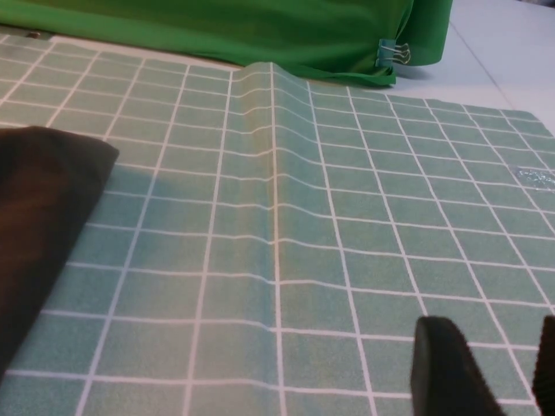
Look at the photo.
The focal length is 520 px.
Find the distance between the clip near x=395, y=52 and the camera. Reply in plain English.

The scene depth at the clip near x=395, y=52 is 63.6 centimeters.

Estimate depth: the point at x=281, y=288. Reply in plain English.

Relative to the camera, the point at x=281, y=288 sits at a depth of 32.9 centimeters.

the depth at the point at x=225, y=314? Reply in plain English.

Looking through the camera, the point at x=225, y=314 is about 30.2 centimeters away.

